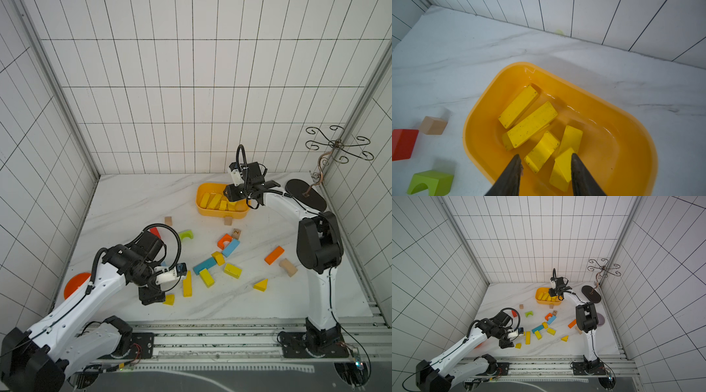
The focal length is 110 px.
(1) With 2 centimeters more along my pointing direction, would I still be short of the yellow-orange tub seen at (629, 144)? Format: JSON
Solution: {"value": true}
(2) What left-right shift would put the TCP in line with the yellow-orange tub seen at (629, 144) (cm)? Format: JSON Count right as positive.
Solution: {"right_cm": 12.0}
